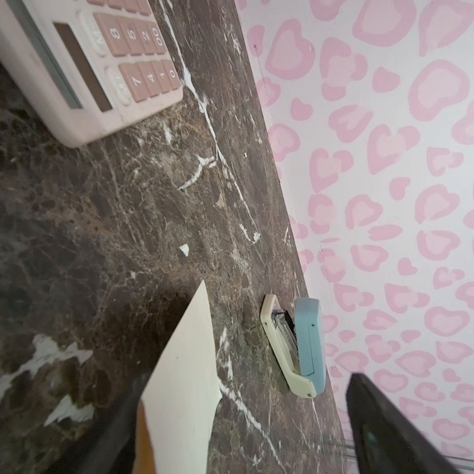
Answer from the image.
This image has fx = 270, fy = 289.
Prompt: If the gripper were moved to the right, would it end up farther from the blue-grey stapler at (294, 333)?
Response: No.

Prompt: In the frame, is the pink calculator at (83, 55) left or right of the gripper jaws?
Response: Left.

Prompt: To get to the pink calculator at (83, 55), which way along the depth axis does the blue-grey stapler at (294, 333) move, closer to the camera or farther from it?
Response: Closer.

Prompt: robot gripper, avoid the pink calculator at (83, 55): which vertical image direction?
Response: Down.

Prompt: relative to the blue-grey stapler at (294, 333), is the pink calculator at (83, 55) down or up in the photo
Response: Up.

